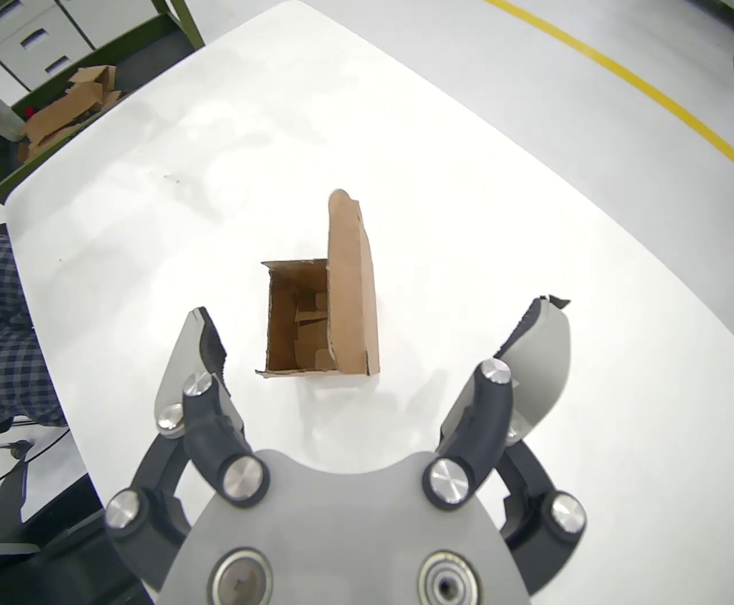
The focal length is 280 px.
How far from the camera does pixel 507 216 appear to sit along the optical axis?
0.976 feet

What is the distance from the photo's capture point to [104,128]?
0.395 meters

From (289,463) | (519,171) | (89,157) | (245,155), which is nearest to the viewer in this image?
(289,463)

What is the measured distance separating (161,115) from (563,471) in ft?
2.121

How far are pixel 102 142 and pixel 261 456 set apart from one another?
55.0 centimetres

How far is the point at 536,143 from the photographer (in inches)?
41.02

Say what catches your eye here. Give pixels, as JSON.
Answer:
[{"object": "carton", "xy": [298, 321]}]

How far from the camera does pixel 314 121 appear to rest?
0.350 m

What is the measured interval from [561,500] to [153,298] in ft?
1.233

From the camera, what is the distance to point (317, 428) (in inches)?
9.93

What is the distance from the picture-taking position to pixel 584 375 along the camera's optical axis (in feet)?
0.791

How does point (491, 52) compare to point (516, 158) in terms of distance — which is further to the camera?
point (491, 52)

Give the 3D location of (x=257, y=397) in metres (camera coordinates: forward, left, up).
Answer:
(0.265, 0.096, -0.105)

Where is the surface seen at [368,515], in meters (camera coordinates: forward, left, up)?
(0.053, -0.003, -0.046)

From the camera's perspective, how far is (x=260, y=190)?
32.9 centimetres

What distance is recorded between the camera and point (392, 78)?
0.360 metres

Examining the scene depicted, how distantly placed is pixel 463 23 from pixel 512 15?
0.958 feet

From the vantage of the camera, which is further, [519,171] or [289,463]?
[519,171]
